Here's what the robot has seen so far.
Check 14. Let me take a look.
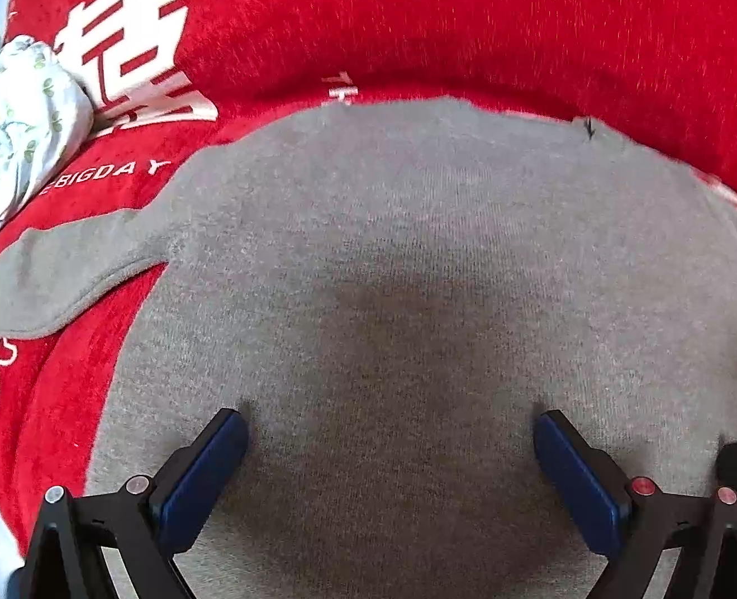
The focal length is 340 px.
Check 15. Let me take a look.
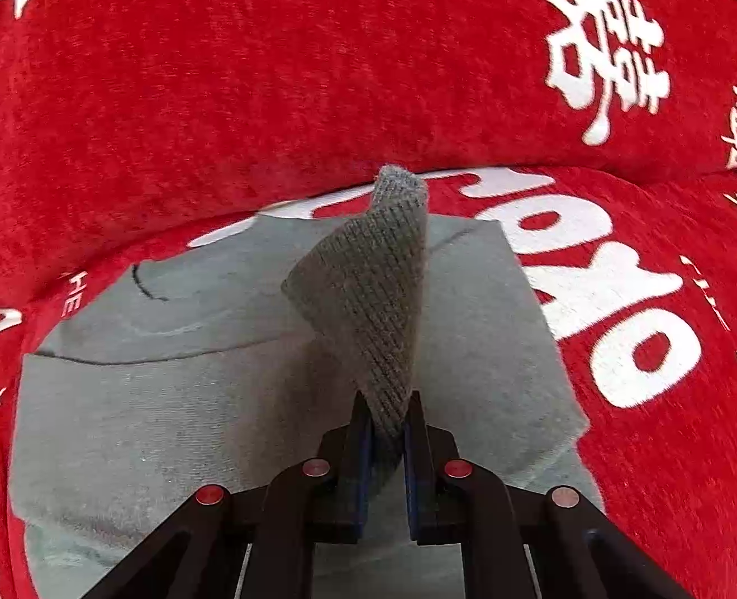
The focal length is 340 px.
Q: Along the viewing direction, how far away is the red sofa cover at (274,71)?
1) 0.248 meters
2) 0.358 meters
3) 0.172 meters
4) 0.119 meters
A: 3) 0.172 meters
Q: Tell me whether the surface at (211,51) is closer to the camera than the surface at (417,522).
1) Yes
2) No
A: 2) No
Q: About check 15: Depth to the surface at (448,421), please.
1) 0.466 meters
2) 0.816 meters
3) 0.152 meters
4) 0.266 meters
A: 3) 0.152 meters
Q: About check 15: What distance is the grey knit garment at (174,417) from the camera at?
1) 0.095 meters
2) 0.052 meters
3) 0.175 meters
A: 3) 0.175 meters
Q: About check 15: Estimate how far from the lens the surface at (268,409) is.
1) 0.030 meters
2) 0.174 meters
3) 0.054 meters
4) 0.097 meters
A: 2) 0.174 meters
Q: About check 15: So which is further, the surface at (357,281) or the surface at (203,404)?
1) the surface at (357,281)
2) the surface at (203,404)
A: 2) the surface at (203,404)
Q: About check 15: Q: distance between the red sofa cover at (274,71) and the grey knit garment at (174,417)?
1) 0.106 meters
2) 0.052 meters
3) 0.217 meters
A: 3) 0.217 meters
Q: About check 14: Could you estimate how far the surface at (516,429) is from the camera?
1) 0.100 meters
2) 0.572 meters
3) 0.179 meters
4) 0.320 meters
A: 1) 0.100 meters
